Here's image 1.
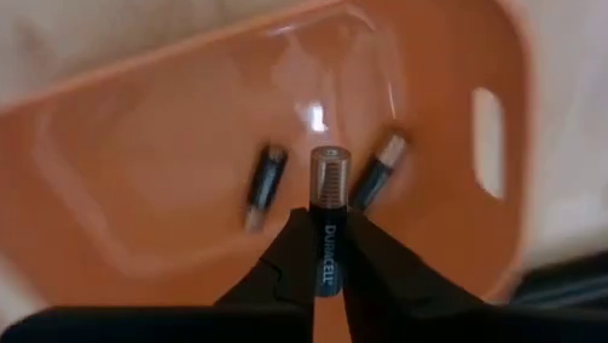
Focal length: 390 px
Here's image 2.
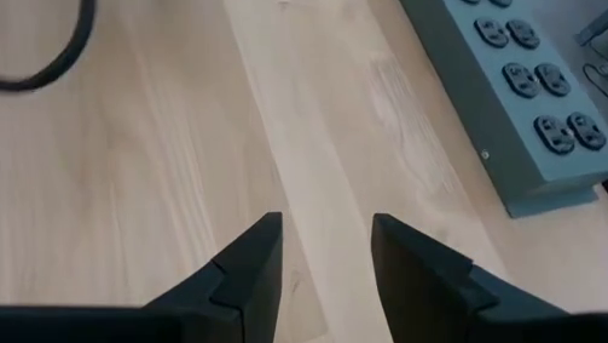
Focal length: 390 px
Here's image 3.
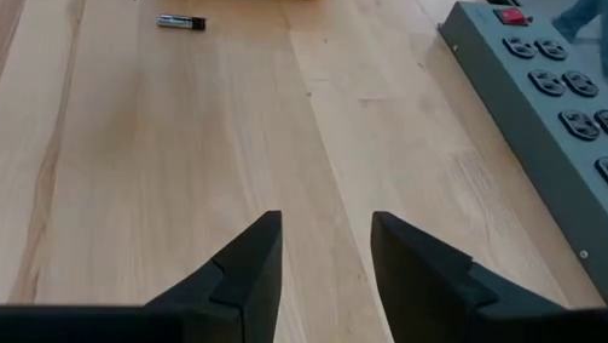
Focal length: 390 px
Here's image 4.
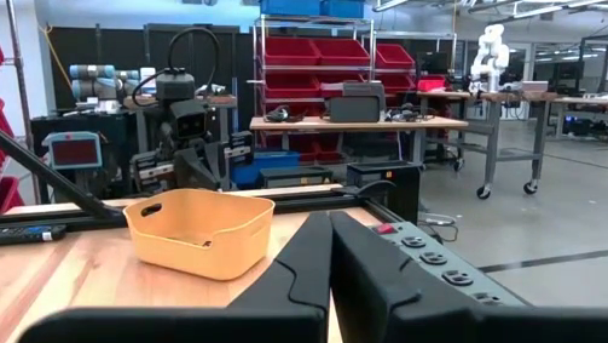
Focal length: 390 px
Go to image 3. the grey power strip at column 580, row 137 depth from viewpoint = 32 cm
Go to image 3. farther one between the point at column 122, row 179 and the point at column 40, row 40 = the point at column 40, row 40
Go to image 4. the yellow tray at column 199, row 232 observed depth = 65 cm
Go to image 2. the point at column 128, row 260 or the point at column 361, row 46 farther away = the point at column 361, row 46
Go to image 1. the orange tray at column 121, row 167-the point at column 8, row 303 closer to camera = the orange tray at column 121, row 167
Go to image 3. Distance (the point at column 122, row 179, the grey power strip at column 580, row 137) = 35 cm
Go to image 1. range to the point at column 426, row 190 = 21 cm
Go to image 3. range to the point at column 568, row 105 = 34 cm
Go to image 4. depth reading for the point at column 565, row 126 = 620 cm
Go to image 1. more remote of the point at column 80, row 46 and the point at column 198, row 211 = the point at column 198, row 211
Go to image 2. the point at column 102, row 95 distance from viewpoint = 23 cm
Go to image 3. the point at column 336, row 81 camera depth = 35 cm
